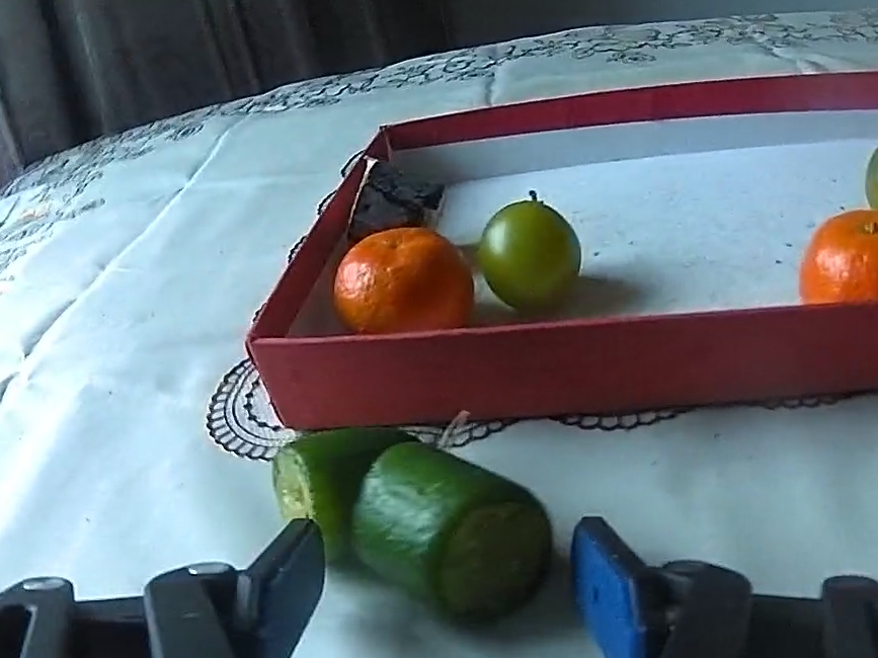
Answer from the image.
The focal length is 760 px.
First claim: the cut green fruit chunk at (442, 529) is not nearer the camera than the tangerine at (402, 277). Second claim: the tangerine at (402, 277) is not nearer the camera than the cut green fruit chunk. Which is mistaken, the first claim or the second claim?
the first claim
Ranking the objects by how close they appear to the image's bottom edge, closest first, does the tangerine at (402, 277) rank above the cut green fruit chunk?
no
